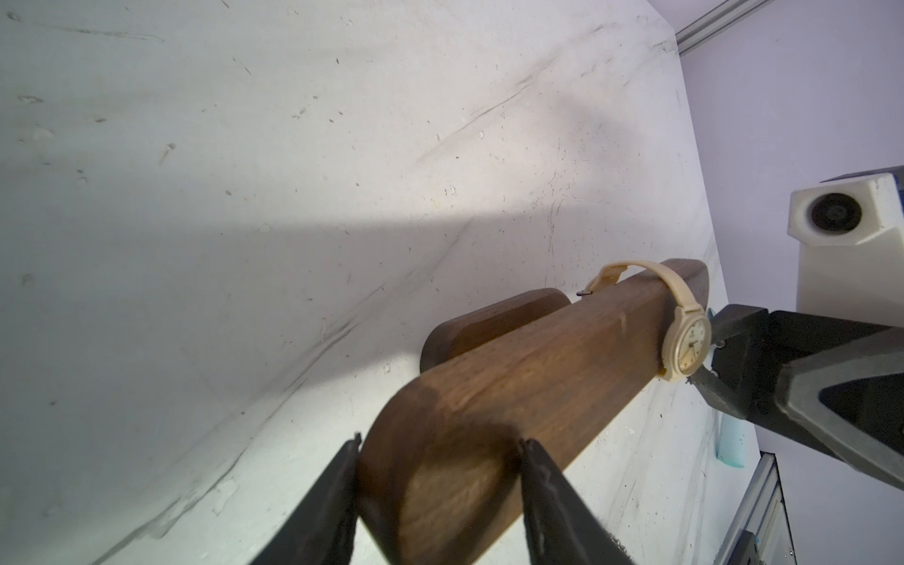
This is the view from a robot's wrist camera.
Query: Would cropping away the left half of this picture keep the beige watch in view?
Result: Yes.
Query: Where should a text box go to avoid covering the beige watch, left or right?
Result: Left.
